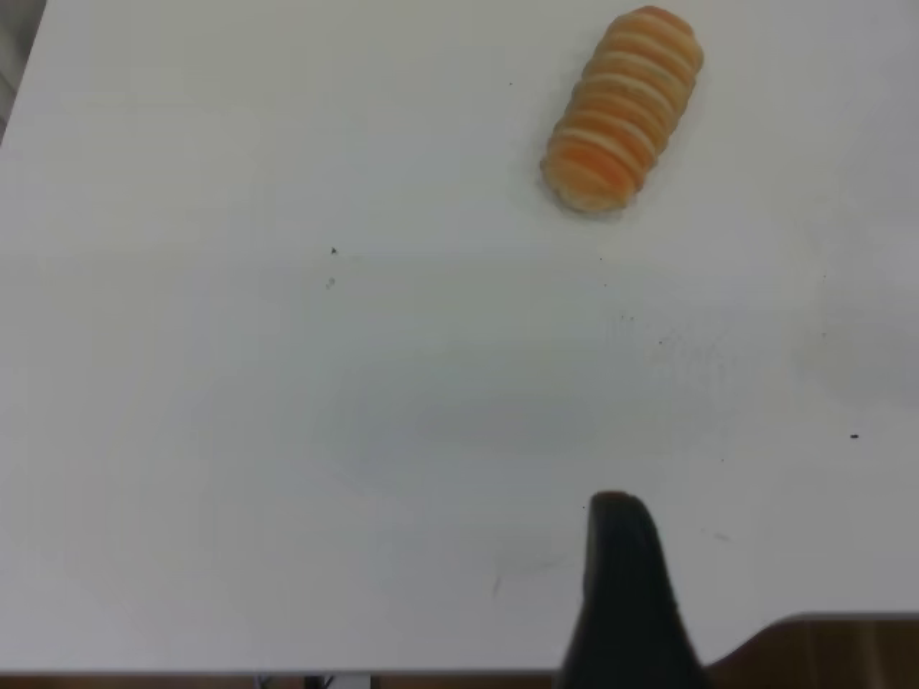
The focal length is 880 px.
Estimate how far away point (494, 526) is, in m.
0.436
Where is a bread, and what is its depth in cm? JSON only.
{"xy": [629, 96], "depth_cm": 50.4}
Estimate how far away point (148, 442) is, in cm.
45.9
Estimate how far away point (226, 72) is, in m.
0.568
